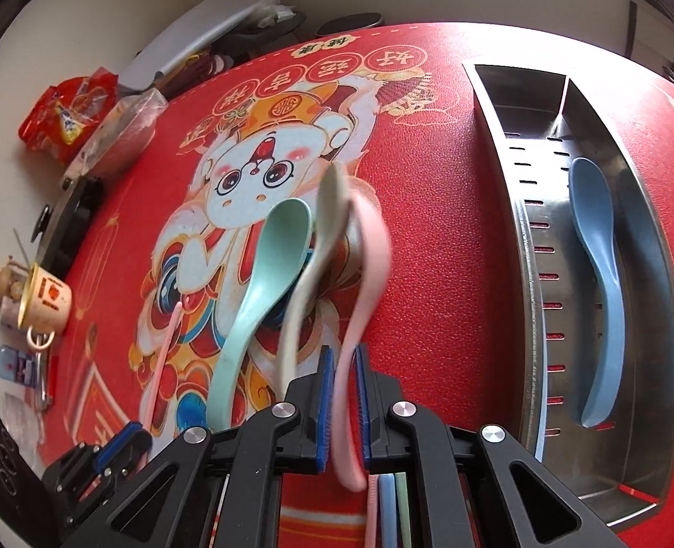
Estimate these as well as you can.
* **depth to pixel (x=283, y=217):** 16.8 cm
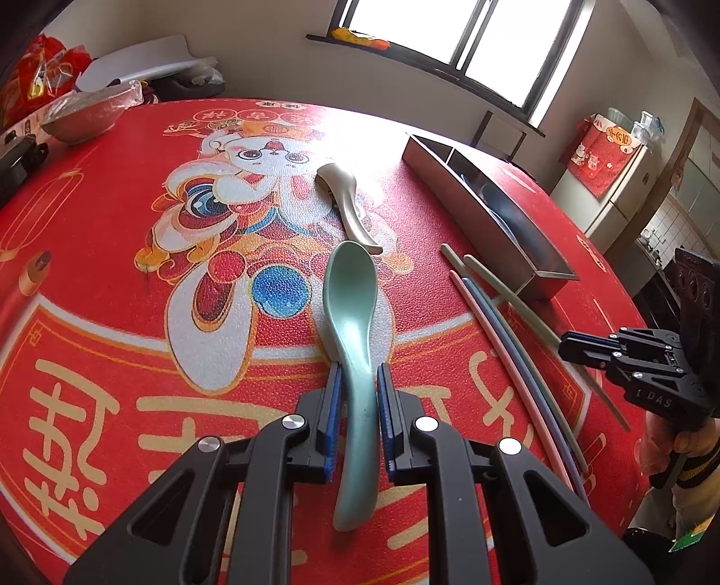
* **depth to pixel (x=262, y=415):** 10.9 cm
